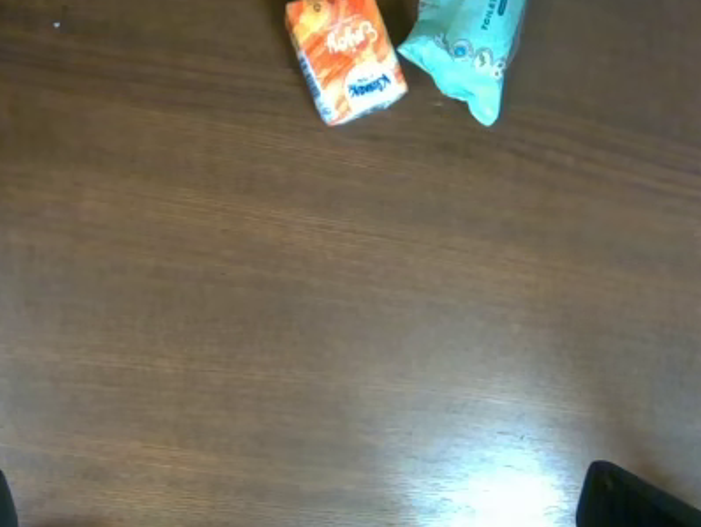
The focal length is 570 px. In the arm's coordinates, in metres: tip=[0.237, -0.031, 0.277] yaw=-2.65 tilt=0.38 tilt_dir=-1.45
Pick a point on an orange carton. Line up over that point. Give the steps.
Orange carton: pixel (340, 39)
Going straight down, the gripper lands at: (235, 302)
Gap right in the image ~ 0.062 m
Gap up in the image ~ 0.162 m
Image right, in the arm's axes = (cos(yaw), sin(yaw)) = (cos(-2.65), sin(-2.65)) = (-0.882, -0.472)
Image up, in the arm's axes = (-sin(yaw), cos(yaw)) = (0.472, -0.882)
Move = gap right * image right + gap up * image up = 0.062 * (-0.882, -0.472) + 0.162 * (0.472, -0.882) = (0.022, -0.172) m
Goal = tip + move = (0.237, -0.031) + (0.022, -0.172) = (0.259, -0.203) m
Length of the move = sqrt(0.022**2 + (-0.172)**2) = 0.173 m
Lined up to begin with (within 0.02 m)? 0.173 >= 0.02, so no
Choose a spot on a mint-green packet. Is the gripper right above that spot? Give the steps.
Mint-green packet: pixel (462, 41)
Going straight down, the gripper lands at: (235, 302)
Gap right in the image ~ 0.132 m
Gap up in the image ~ 0.160 m
Image right, in the arm's axes = (cos(yaw), sin(yaw)) = (cos(-2.65), sin(-2.65)) = (-0.882, -0.472)
Image up, in the arm's axes = (-sin(yaw), cos(yaw)) = (0.472, -0.882)
Move = gap right * image right + gap up * image up = 0.132 * (-0.882, -0.472) + 0.160 * (0.472, -0.882) = (-0.041, -0.203) m
Goal = tip + move = (0.237, -0.031) + (-0.041, -0.203) = (0.196, -0.234) m
Length of the move = sqrt((-0.041)**2 + (-0.203)**2) = 0.207 m
Lined up (within 0.02 m)? 0.207 >= 0.02, so no
